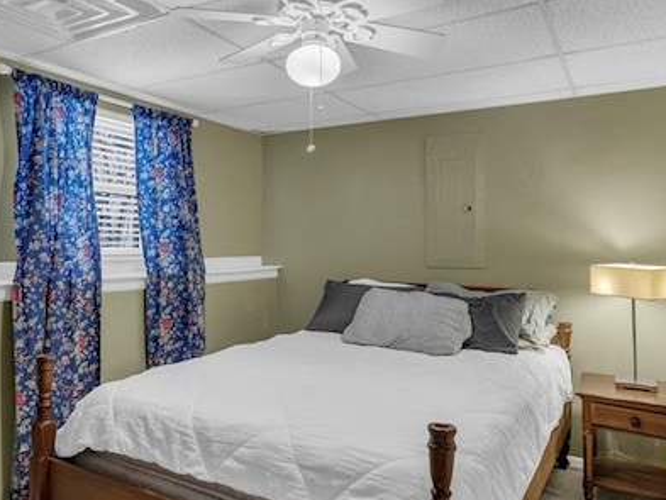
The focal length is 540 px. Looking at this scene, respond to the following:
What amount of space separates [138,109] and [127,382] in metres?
1.84

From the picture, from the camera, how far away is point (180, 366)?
8.14ft

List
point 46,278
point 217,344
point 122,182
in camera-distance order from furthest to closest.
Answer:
point 217,344 → point 122,182 → point 46,278

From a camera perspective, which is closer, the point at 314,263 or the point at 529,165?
the point at 529,165

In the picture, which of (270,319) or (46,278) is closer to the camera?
(46,278)

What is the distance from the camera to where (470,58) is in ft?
9.02

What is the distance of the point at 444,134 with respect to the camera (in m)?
3.82

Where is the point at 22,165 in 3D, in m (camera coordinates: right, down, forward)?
(-1.53, -0.42, 2.58)

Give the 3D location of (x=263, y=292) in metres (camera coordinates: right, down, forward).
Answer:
(-0.59, 0.35, 4.43)

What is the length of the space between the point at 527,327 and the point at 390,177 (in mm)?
1514

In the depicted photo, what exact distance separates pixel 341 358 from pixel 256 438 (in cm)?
107

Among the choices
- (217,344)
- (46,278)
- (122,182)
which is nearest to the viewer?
(46,278)

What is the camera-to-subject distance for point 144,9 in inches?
84.1

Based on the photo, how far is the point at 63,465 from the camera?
7.01 ft

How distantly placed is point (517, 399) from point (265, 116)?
8.66ft

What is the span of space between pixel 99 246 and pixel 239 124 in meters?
1.67

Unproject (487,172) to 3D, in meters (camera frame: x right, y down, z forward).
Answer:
(1.03, -0.52, 3.70)

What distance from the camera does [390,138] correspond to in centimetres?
402

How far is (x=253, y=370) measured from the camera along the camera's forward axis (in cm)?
247

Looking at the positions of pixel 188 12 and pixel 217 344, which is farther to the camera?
pixel 217 344

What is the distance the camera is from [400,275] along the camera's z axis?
398 centimetres

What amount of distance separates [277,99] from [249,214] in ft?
4.06

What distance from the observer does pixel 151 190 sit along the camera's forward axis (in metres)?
3.40
